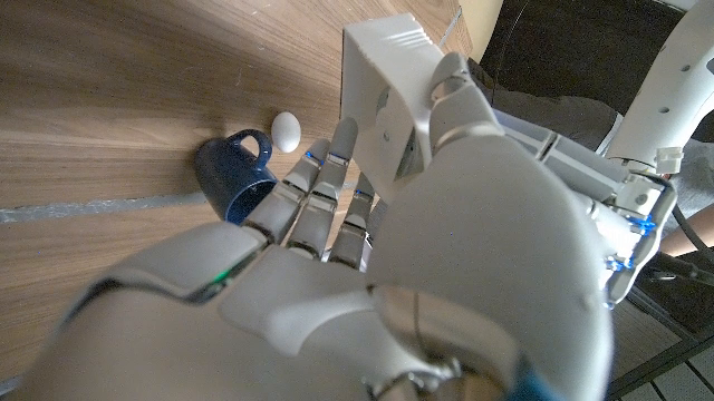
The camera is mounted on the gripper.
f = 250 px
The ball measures 4 cm across.
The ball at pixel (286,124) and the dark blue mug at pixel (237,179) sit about 13 cm from each other.
